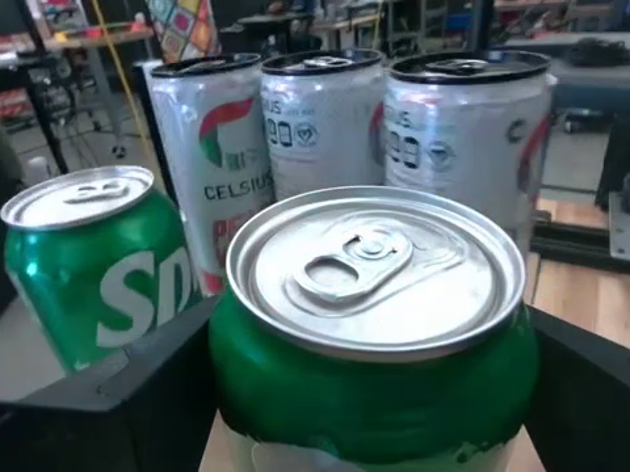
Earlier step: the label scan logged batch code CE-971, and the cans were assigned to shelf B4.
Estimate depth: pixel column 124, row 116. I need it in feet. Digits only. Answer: 13.3
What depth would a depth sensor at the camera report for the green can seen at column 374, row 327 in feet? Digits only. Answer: 0.2
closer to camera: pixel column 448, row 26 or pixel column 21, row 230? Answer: pixel column 21, row 230
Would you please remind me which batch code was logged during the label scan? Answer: The logged batch code was CE-971.
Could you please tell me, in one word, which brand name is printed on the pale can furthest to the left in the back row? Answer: Celsius
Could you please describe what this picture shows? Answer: Two green drink cans and three pale Celsius cans stand close together, with the nearest green can between dark gripper fingers and a cluttered workspace behind them.
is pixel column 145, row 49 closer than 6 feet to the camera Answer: no
